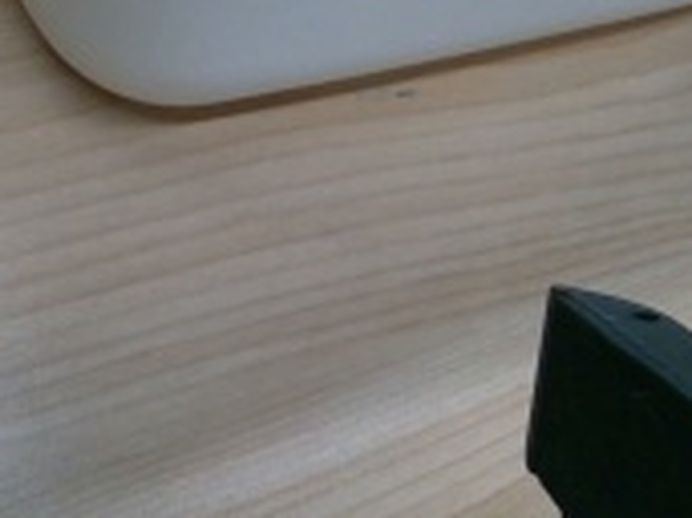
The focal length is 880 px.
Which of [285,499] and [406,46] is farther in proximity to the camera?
[406,46]

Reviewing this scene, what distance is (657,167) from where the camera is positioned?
250 millimetres

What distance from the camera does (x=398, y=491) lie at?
168 millimetres

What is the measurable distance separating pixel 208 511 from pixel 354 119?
0.348 ft

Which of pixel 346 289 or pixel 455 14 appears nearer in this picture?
pixel 346 289

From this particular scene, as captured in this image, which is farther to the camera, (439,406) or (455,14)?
(455,14)

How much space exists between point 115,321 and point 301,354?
0.124 feet

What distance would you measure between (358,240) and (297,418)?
47 mm

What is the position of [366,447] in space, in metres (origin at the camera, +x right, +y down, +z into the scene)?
(0.003, 0.036, 0.171)

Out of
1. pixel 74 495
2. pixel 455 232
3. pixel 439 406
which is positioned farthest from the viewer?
pixel 455 232

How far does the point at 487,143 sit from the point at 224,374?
0.100 metres

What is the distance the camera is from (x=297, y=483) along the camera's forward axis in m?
0.161

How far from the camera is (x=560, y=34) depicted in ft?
0.880

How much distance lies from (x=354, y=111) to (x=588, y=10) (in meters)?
0.072

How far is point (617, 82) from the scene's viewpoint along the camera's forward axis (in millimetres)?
265

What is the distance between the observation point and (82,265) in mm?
168

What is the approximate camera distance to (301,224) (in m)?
0.195

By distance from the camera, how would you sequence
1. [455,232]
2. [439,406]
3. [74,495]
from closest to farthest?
[74,495], [439,406], [455,232]

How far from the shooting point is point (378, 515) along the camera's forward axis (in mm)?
164

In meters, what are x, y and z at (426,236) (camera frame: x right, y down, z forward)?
(0.017, -0.005, 0.207)

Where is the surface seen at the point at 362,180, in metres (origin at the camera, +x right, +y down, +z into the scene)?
(0.003, -0.018, 0.209)

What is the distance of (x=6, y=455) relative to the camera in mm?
142

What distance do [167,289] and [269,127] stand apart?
53 millimetres
